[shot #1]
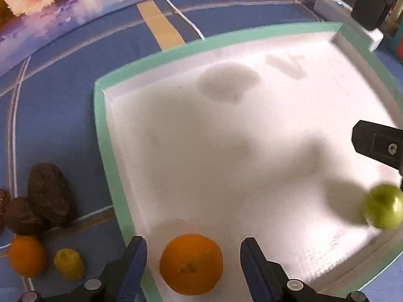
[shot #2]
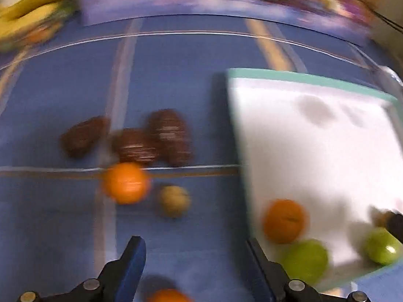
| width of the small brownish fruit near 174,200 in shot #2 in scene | 1.0 in. |
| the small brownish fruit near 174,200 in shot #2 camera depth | 7.2 in. |
